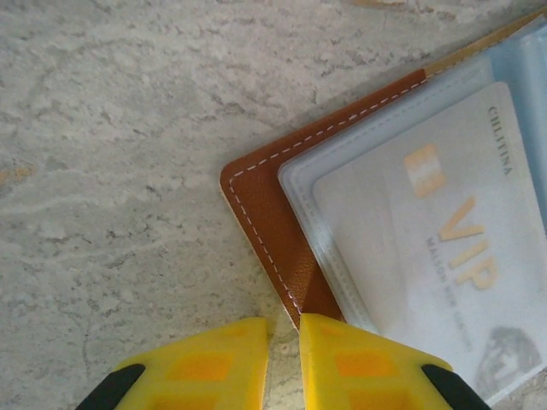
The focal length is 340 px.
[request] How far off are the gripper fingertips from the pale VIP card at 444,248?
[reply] I'd put it at 4.9 cm.
